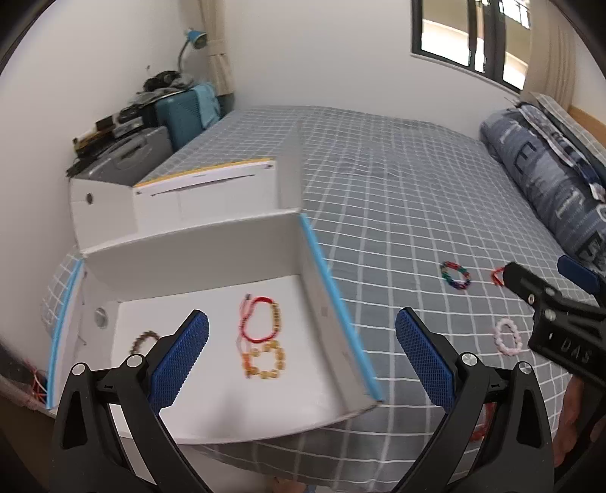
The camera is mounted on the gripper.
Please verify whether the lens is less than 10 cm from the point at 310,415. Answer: no
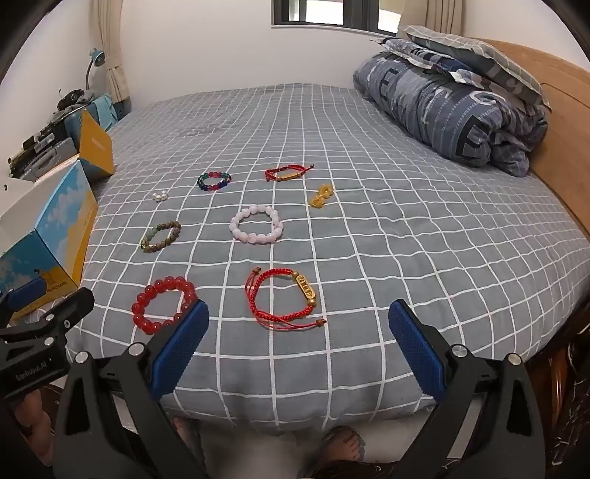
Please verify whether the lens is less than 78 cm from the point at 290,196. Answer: yes
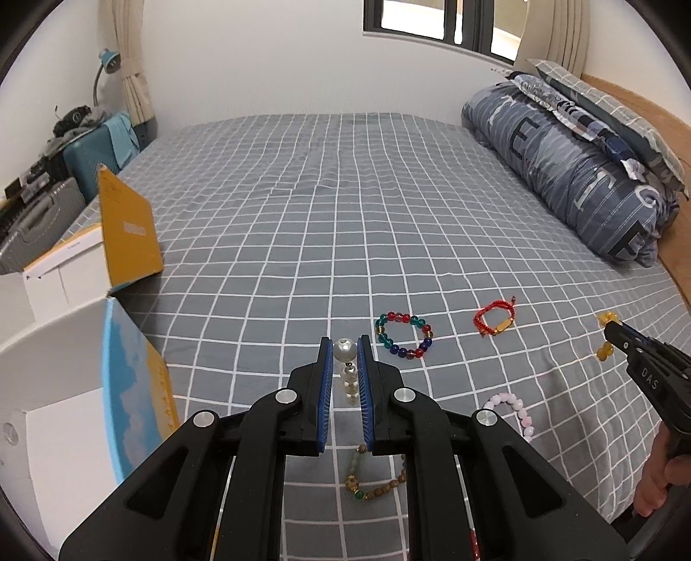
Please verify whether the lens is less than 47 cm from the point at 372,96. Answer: no
